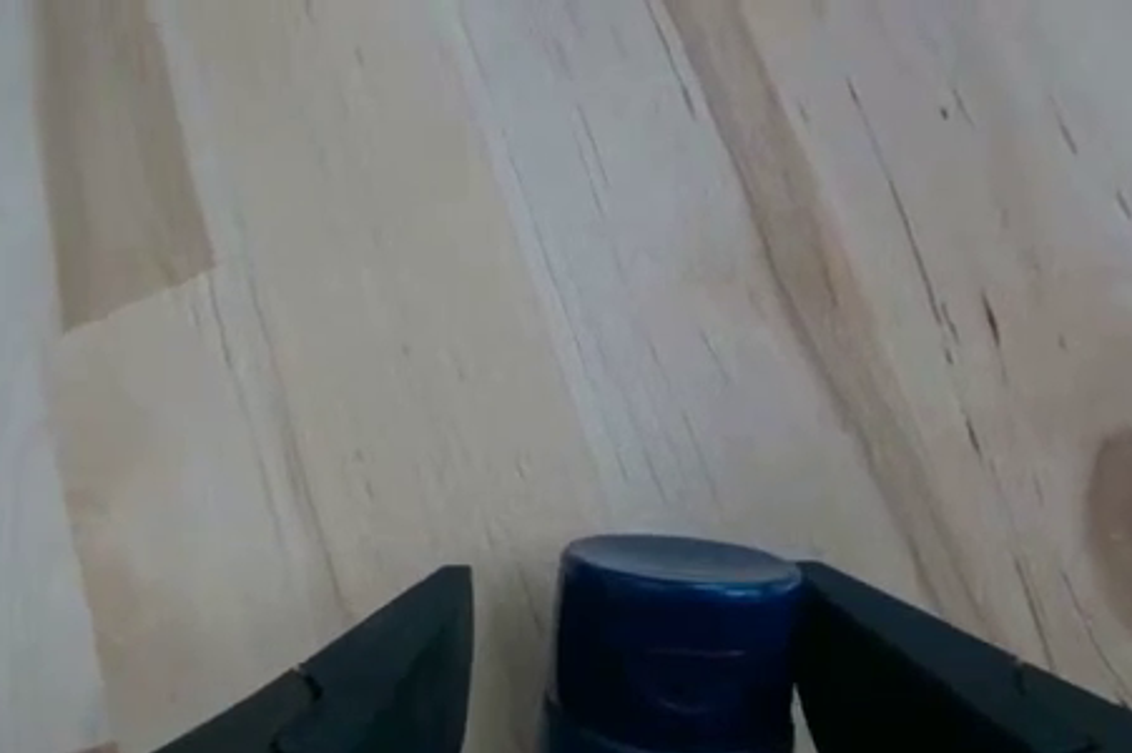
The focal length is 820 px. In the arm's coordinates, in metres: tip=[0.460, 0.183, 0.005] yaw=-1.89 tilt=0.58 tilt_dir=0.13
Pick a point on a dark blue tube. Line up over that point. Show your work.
Dark blue tube: at (663, 691)
Going straight down, the gripper lands at: (645, 590)
Offset right in the picture ≈ 0.006 m
Offset up in the picture ≈ -0.010 m
Picture right, in the arm's axes = (cos(yaw), sin(yaw)) = (cos(-1.89), sin(-1.89)) = (-0.314, -0.949)
Picture up, in the arm's axes = (-sin(yaw), cos(yaw)) = (0.949, -0.314)
Move = offset right × picture right + offset up × picture up = 0.006 × (-0.314, -0.949) + (-0.010) × (0.949, -0.314) = (-0.011, -0.003) m
Target = tip + move = (0.460, 0.183) + (-0.011, -0.003) = (0.449, 0.180) m
Length of the move = √((-0.011)² + (-0.003)²) = 0.011 m
Already lined up (within 0.02 m)? 0.011 < 0.02, so yes
